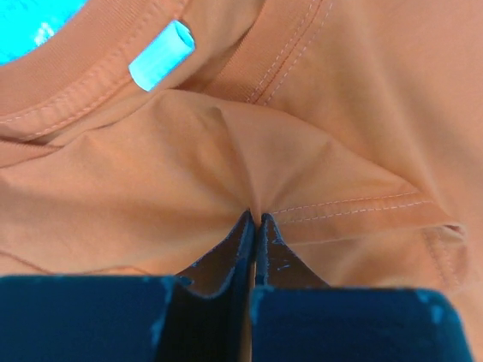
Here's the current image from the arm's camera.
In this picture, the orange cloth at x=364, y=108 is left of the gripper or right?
right
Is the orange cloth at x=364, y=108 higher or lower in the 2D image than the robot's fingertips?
higher
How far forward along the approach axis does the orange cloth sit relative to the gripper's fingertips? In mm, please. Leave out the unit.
40
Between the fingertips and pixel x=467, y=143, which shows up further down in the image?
the fingertips
